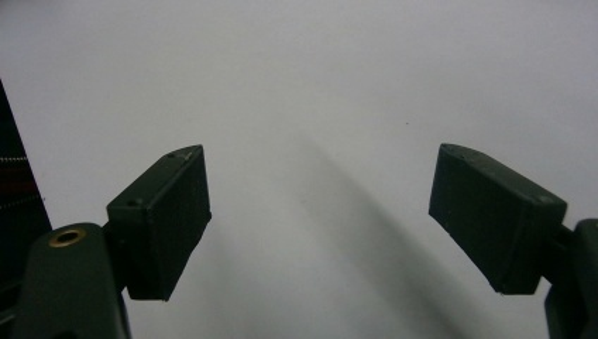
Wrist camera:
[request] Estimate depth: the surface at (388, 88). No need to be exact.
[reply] It's roughly 7in from the lens.
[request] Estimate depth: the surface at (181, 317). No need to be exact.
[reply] It's roughly 5in from the lens.
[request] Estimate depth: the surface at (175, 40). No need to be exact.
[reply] It's roughly 9in from the lens.
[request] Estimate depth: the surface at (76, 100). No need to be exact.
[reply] It's roughly 9in from the lens.
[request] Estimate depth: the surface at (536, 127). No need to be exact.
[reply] It's roughly 6in from the lens.
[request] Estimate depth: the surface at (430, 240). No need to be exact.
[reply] It's roughly 5in from the lens.
